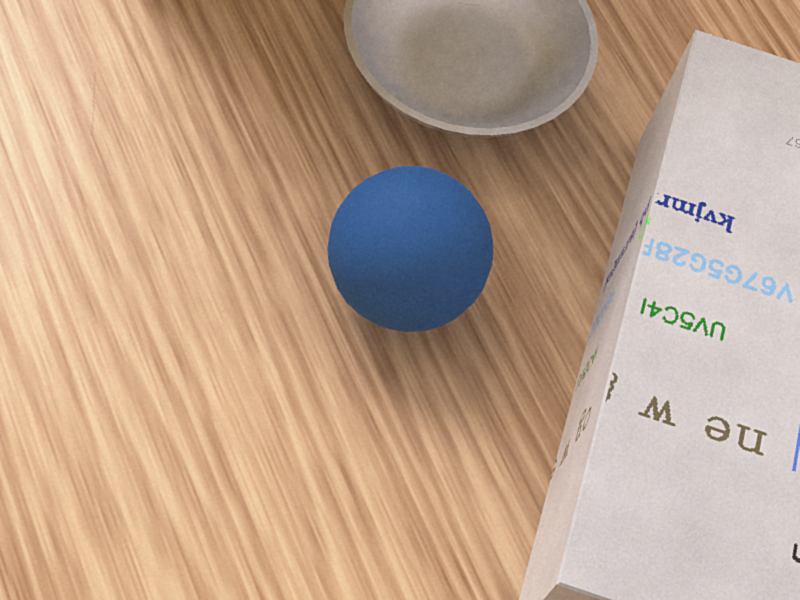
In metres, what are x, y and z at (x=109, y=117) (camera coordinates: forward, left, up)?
(0.494, 0.109, 0.068)

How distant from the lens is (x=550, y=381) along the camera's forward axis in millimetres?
467

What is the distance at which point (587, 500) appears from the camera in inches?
14.74

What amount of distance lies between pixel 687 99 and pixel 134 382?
210 millimetres

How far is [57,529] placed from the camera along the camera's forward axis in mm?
420

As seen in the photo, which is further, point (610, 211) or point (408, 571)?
point (610, 211)

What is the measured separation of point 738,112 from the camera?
1.464 ft

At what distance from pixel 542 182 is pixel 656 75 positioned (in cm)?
7.5

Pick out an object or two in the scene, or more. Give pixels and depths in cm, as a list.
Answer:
- ball (410, 249): 42.3 cm

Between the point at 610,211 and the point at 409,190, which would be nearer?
the point at 409,190

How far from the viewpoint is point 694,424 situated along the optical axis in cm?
39.0

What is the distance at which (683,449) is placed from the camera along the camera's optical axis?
1.265 feet

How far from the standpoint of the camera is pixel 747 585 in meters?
0.37

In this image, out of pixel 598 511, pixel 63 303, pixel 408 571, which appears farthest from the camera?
pixel 63 303

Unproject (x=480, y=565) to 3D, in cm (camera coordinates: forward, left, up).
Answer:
(43.2, -2.6, -8.7)

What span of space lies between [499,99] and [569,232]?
2.43 inches

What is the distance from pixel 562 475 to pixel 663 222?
0.286 feet

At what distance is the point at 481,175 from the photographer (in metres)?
0.50
